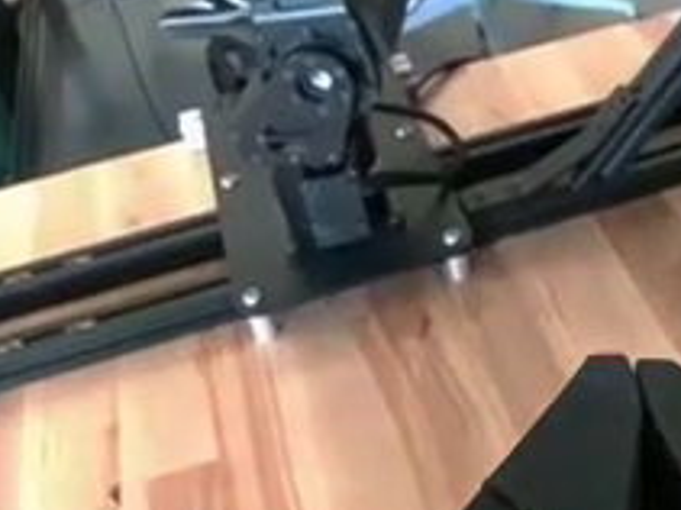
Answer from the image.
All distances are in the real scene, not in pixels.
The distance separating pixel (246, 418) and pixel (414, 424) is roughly 8.3 cm.
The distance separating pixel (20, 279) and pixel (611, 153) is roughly 32.7 cm.
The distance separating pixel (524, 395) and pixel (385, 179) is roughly 14.0 cm.
